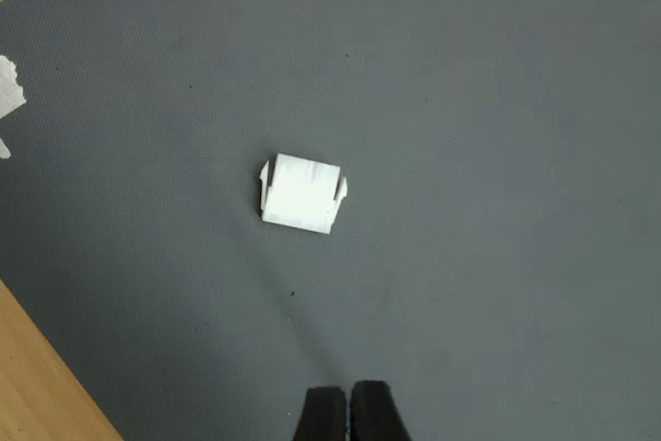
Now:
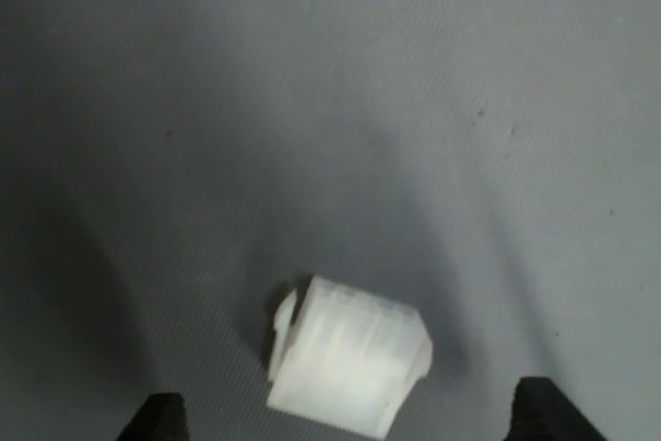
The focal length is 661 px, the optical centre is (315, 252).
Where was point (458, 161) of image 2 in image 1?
[340, 82]
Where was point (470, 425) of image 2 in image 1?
[378, 235]
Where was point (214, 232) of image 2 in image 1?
[219, 137]
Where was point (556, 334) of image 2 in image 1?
[414, 172]
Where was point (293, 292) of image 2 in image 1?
[267, 162]
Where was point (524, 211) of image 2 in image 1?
[381, 104]
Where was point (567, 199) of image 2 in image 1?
[401, 95]
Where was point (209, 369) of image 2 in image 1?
[226, 219]
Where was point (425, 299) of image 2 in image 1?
[338, 161]
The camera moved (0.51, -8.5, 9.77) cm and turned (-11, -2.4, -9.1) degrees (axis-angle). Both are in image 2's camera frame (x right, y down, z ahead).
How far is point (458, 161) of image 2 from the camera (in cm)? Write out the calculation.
In image 1: (340, 82)
Lens distortion: small
Without the rotation = (340, 82) rotated by (11, 2.4, 9.1) degrees = (410, -53)
Parallax in y = -53 − 161 = -214 px
Pixels from centre = -53 − 252 = -305 px
Depth = (focal length × move down − pixels from centre × move ahead) ÷ parallax = (661 × (-8.5) − (-305) × 9.77) ÷ (-214) = (-5618.5 − (-2979.85)) ÷ (-214) = -2638.65 ÷ (-214) = 12.3 cm
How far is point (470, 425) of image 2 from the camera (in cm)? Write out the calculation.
In image 1: (378, 235)
Lens distortion: small
Without the rotation = (378, 235) rotated by (11, 2.4, 9.1) degrees = (420, 119)
Parallax in y = 119 − 425 = -306 px
Pixels from centre = 119 − 252 = -133 px
Depth = (focal length × move down − pixels from centre × move ahead) ÷ parallax = (661 × (-8.5) − (-133) × 9.77) ÷ (-306) = (-5618.5 − (-1299.41)) ÷ (-306) = -4319.09 ÷ (-306) = 14.1 cm
